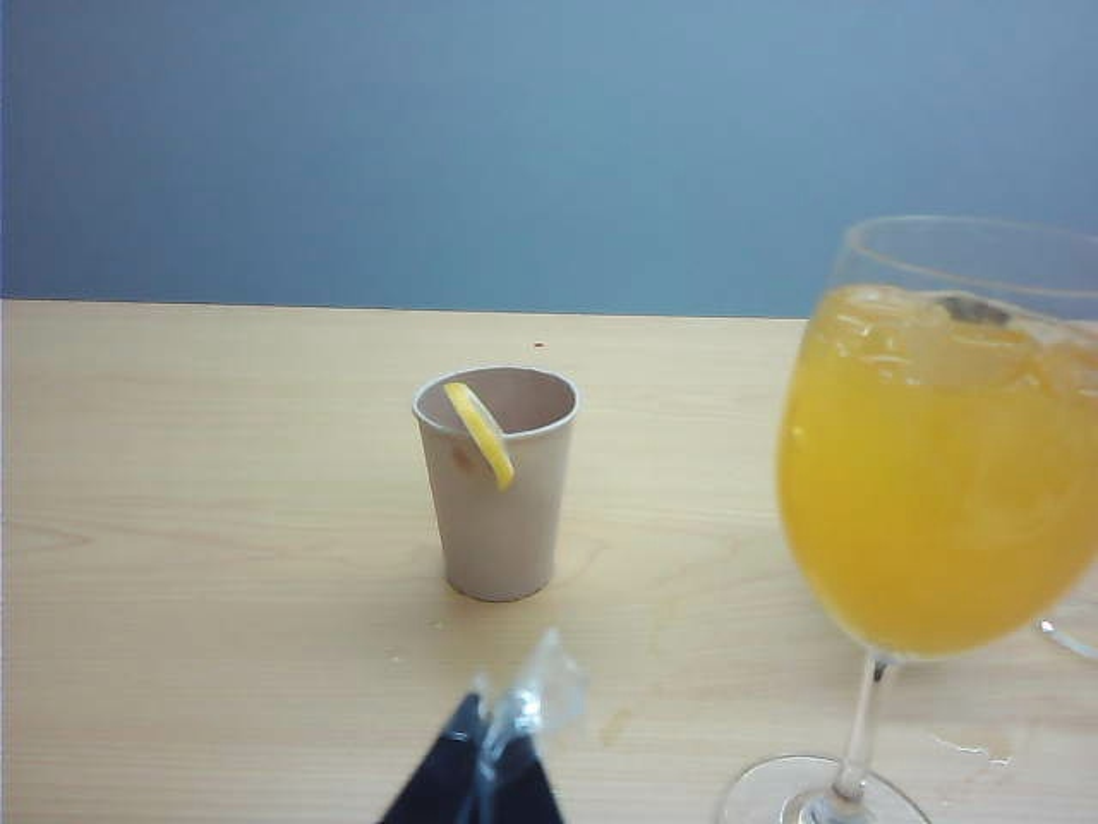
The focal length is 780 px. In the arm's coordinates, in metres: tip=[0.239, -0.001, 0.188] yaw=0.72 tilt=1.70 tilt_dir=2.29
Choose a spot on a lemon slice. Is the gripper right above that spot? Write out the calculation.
Lemon slice: pixel (482, 430)
Going straight down, the gripper lands: below the picture
Offset right in the picture ~ -0.022 m
Offset up in the picture ~ 0.191 m
Picture right, in the arm's axes = (cos(yaw), sin(yaw)) = (cos(0.72), sin(0.72)) = (0.752, 0.659)
Picture up, in the arm's axes = (-sin(yaw), cos(yaw)) = (-0.659, 0.752)
Move = offset right * picture right + offset up * picture up = -0.022 * (0.752, 0.659) + 0.191 * (-0.659, 0.752) = (-0.142, 0.129) m
Target = tip + move = (0.239, -0.001) + (-0.142, 0.129) = (0.097, 0.128) m
Distance to move = sqrt((-0.142)**2 + 0.129**2) = 0.192 m
Lined up (within 0.02 m)? 0.192 >= 0.02, so no
